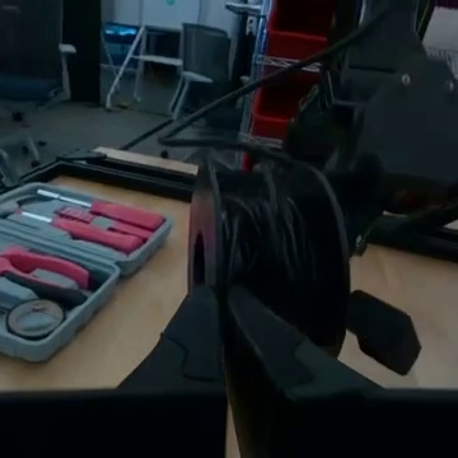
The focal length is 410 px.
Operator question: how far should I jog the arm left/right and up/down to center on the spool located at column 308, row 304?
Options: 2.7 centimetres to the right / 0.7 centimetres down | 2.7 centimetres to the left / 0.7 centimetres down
2.7 centimetres to the right / 0.7 centimetres down
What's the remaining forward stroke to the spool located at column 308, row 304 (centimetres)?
1.3 centimetres
